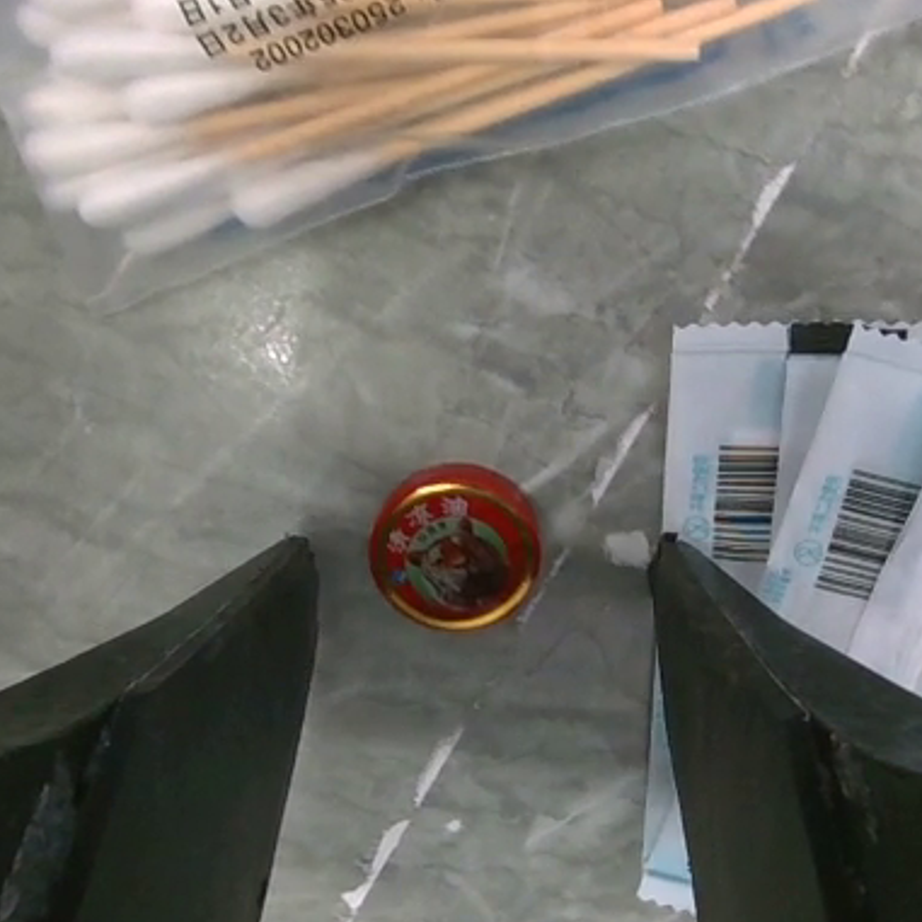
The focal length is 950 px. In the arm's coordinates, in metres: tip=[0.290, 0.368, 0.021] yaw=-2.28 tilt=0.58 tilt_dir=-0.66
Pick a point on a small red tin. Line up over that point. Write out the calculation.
Small red tin: pixel (458, 533)
Where the gripper would land: (482, 562)
Error right in the image ≈ -0.004 m
Error up in the image ≈ 0.007 m
Image right, in the arm's axes = (cos(yaw), sin(yaw)) = (cos(-2.28), sin(-2.28)) = (-0.651, -0.759)
Image up, in the arm's axes = (-sin(yaw), cos(yaw)) = (0.759, -0.651)
Move = error right · image right + error up · image up = -0.004 · (-0.651, -0.759) + 0.007 · (0.759, -0.651) = (0.008, -0.002) m
New position = tip + move = (0.290, 0.368) + (0.008, -0.002) = (0.298, 0.366) m
Distance to move = √(0.008² + (-0.002)²) = 0.008 m
Lined up already (within 0.02 m)? 0.008 < 0.02, so yes
